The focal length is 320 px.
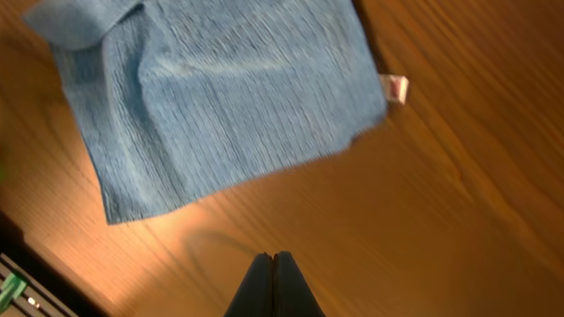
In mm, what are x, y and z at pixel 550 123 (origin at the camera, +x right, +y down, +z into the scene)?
(223, -29, 275)

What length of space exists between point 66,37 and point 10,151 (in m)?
0.151

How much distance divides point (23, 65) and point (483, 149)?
0.445 meters

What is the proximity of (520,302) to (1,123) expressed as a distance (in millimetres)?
558

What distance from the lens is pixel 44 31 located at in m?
0.282

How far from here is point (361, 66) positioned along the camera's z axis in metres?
0.274

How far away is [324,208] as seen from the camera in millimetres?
314

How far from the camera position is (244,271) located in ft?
1.123

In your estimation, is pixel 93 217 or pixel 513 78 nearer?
pixel 513 78

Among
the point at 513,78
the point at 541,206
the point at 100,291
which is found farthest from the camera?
the point at 100,291

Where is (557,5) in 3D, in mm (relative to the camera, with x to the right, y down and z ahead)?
(211, -118, 255)

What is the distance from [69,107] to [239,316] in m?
0.342

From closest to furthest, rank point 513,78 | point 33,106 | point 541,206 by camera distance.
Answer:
point 513,78 < point 541,206 < point 33,106

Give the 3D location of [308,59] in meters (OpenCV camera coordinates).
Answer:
(0.023, -0.086, 0.279)

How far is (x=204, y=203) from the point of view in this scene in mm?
328

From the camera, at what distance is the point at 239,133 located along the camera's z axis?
0.305 meters

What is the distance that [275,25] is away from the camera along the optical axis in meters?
0.274

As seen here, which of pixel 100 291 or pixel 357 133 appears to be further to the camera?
pixel 100 291

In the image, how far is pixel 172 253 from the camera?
0.347 meters

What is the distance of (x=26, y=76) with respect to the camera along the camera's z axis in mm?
314

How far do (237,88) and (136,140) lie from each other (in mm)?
111

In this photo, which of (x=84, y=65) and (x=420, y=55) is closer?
(x=420, y=55)

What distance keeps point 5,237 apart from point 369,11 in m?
0.463
